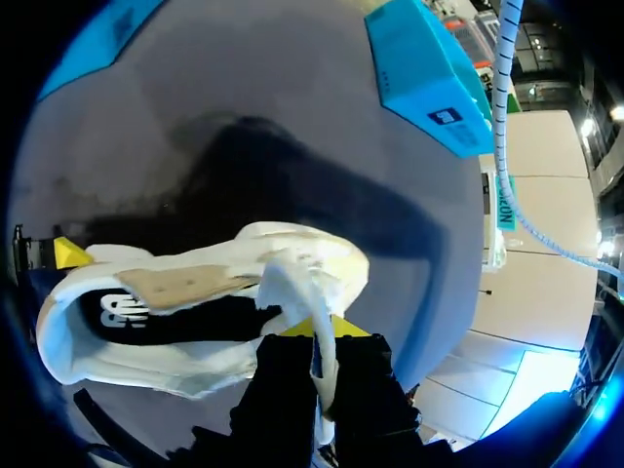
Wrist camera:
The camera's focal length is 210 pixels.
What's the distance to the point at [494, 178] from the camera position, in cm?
Roughly 110.1 centimetres from the viewpoint.
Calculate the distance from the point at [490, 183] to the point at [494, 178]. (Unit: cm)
5.4 centimetres or so.
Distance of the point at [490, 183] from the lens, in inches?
That's 44.6 inches.
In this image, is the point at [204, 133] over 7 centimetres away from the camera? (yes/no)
Yes.
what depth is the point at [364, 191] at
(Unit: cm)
Depth: 26.4 centimetres.
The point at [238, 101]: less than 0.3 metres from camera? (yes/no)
Yes.
